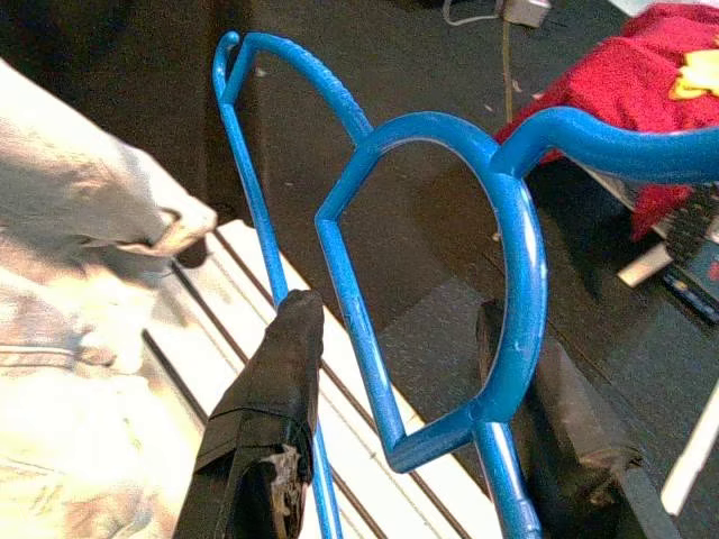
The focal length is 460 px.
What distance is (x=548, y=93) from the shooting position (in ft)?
3.624

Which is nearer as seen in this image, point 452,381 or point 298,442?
point 298,442

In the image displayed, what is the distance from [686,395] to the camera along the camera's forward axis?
110.0cm

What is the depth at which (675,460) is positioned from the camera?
3.288 feet

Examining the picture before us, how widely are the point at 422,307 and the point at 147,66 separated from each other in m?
0.799

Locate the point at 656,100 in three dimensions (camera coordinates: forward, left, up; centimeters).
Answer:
(98.9, -65.0, 36.3)

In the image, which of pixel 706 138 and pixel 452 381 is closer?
pixel 706 138

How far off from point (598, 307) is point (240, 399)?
1276 millimetres

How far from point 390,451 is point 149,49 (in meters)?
0.361

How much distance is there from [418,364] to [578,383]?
935 millimetres

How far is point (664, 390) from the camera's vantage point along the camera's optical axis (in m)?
1.091

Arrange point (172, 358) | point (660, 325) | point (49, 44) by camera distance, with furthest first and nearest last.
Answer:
point (660, 325) > point (172, 358) > point (49, 44)

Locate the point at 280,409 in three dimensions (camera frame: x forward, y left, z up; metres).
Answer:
(0.069, 0.012, -0.022)

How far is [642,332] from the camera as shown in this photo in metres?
1.166

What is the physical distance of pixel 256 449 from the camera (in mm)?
64

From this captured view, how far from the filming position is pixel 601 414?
0.065 metres

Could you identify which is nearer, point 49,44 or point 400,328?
point 49,44

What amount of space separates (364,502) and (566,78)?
1015 millimetres

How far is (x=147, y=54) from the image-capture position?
35.2 centimetres

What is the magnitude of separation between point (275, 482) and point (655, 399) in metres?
1.268

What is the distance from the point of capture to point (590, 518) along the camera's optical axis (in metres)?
0.062

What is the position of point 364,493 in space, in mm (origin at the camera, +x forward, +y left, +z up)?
(841, -7, -424)

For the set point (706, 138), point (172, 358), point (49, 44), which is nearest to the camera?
point (706, 138)
